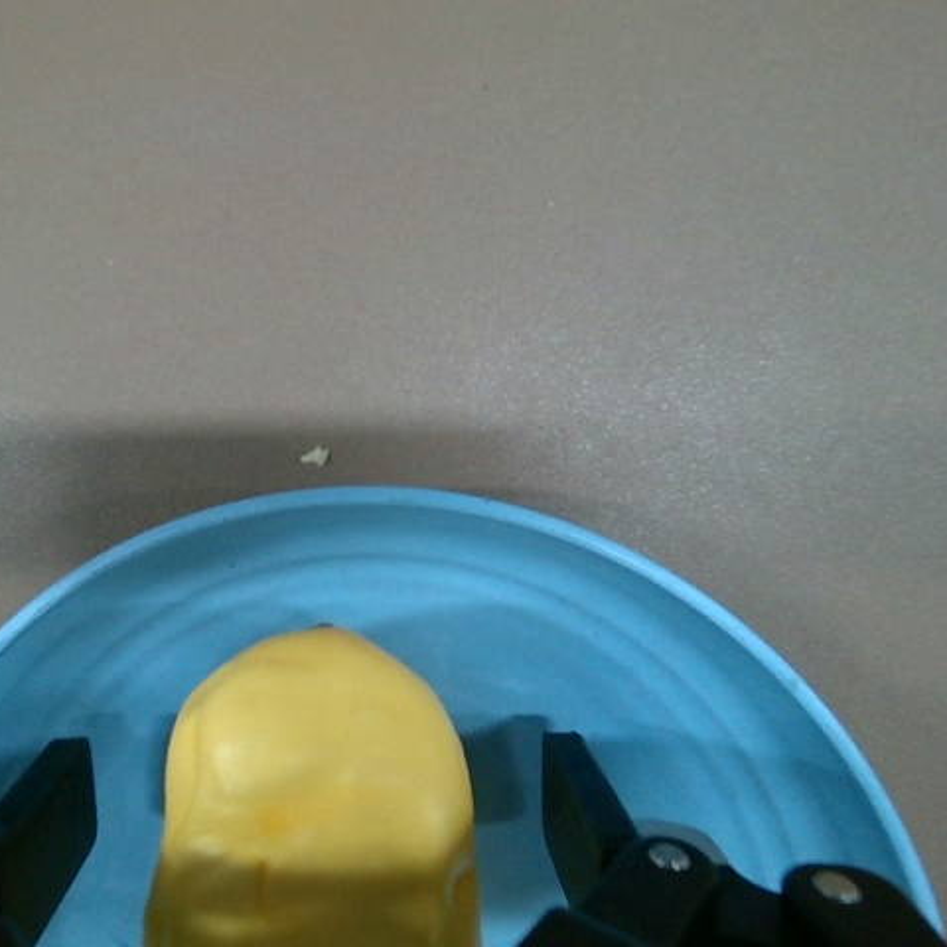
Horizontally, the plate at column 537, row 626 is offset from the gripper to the right.
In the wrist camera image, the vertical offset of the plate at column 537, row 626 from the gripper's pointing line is 3.2 cm up.
